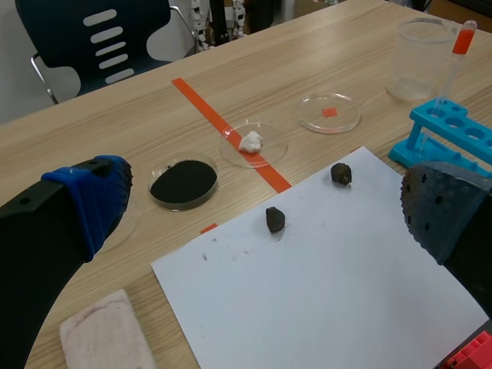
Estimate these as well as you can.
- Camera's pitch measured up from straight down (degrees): 42
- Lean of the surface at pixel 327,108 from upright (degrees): 89
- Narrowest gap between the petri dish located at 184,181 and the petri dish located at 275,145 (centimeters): 2
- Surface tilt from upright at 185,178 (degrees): 87
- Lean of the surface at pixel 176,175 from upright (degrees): 87
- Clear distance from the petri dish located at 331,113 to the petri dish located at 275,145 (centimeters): 4
